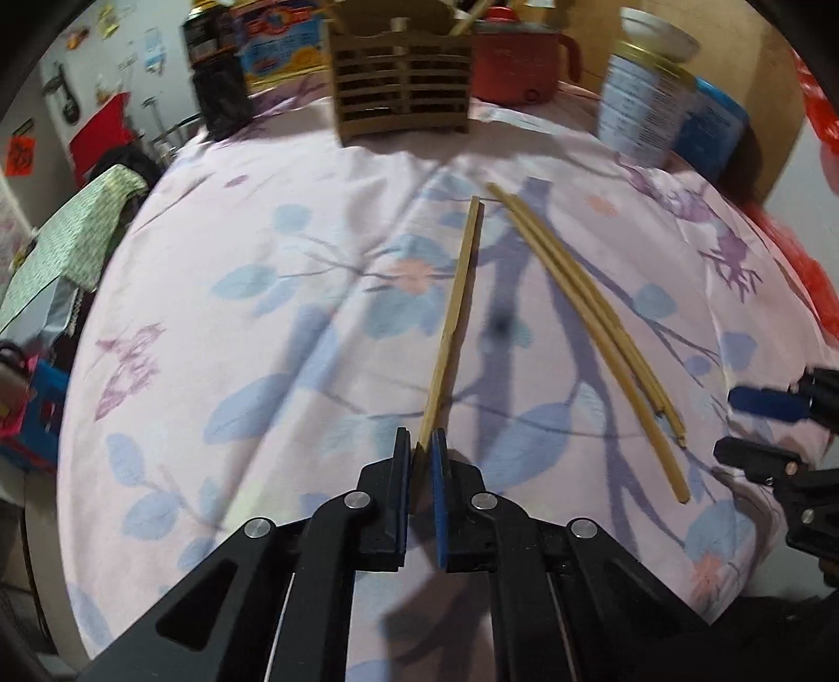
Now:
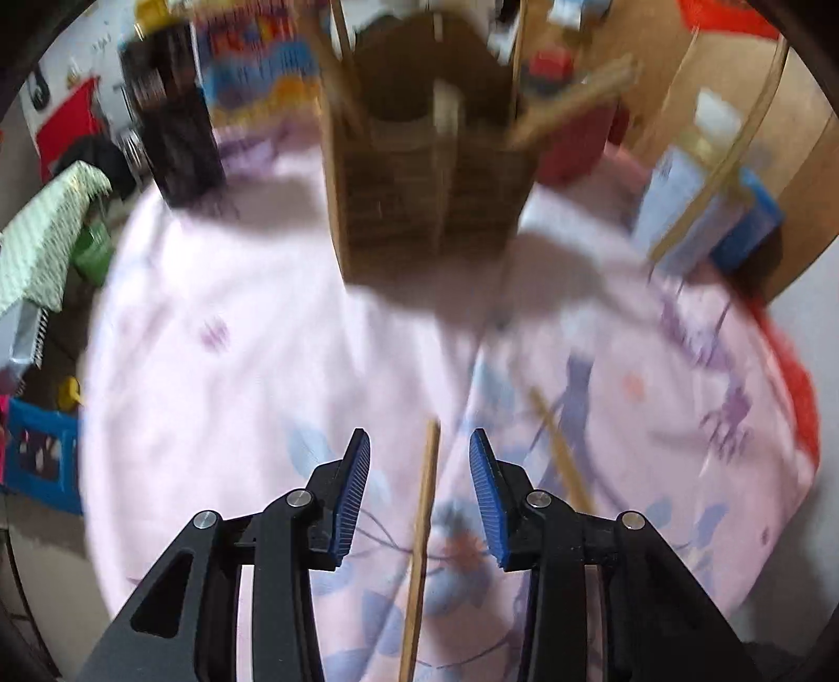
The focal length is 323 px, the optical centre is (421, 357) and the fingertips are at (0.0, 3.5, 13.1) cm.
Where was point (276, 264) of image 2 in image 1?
[290, 147]
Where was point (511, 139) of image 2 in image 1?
[448, 34]
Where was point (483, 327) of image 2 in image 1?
[446, 159]
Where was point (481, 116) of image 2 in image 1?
[426, 30]
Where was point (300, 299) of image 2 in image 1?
[305, 157]
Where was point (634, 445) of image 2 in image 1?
[608, 238]
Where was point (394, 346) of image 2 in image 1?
[372, 167]
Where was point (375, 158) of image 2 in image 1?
[356, 52]
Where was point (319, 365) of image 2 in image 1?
[313, 180]
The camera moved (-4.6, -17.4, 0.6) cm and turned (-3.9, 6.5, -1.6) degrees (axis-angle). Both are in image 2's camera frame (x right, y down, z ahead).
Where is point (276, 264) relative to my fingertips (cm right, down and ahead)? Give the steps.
In image 1: (290, 147)
Lens distortion: too large to triangulate
Estimated depth: about 23.4 cm
Right of the camera: about -11.7 cm
Down from the camera: about -7.5 cm
Offset = (right, down, depth) - fingertips = (-11.7, -7.5, 23.4) - (0.0, 3.5, 13.1) = (-11.7, -11.0, 10.3) cm
Between the fingers? no
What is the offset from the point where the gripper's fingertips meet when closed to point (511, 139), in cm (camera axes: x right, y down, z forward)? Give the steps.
In image 1: (448, 34)
Lens distortion: too large to triangulate
Estimated depth: about 16.1 cm
Right of the camera: about 5.5 cm
Down from the camera: about -13.4 cm
Offset = (right, down, depth) - fingertips = (5.5, -13.4, 16.1) - (0.0, 3.5, 13.1) = (5.5, -16.9, 3.0) cm
Between the fingers? no
